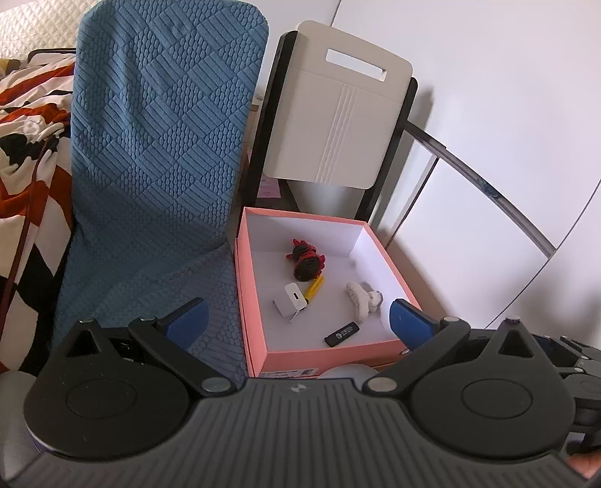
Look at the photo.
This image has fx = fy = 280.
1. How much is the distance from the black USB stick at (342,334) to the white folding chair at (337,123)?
439 mm
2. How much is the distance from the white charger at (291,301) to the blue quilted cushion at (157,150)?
383 mm
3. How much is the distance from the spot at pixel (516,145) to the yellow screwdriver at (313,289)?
541 mm
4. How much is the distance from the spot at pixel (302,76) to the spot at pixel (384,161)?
304 mm
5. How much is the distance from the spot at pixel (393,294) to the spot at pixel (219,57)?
578 mm
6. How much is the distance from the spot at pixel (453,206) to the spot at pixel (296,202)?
1045 mm
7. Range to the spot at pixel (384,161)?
673 mm
